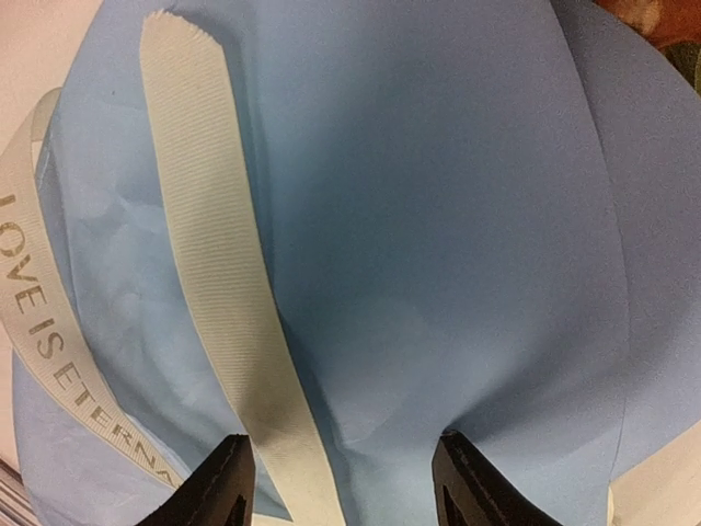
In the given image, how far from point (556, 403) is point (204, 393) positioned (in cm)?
9.6

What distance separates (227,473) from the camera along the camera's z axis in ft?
0.234

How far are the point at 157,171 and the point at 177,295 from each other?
0.101 feet

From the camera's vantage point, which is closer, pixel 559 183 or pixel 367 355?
pixel 559 183

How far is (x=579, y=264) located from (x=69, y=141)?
13.1 centimetres

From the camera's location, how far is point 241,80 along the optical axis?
70 mm

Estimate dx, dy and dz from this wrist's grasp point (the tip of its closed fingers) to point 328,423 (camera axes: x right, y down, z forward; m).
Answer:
(-0.006, -0.009, -0.001)

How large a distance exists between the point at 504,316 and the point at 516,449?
4.3cm

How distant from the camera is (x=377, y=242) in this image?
0.247 feet

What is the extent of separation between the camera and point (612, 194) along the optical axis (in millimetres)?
61

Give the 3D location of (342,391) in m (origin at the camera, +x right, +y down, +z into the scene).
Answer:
(0.000, 0.031, 0.088)

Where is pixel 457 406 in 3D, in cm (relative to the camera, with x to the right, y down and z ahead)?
(2.8, 3.5, 8.6)

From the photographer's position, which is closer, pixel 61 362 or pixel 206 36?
pixel 206 36

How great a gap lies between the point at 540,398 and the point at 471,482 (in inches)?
1.20

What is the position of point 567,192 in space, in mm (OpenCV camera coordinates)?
(44, -14, 64)

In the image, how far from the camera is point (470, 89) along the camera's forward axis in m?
0.061

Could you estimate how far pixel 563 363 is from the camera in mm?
78

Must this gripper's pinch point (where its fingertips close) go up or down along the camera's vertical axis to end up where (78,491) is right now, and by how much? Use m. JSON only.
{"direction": "down", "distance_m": 0.055}

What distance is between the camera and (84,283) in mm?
93

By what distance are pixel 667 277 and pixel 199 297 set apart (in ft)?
0.365

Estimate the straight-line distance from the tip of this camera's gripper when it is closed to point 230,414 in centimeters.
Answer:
3.5

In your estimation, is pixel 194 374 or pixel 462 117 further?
pixel 194 374

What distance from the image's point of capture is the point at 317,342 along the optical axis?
8.4cm

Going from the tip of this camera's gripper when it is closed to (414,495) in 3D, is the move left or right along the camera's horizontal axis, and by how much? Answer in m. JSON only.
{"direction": "right", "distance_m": 0.020}

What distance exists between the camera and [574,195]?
0.064m
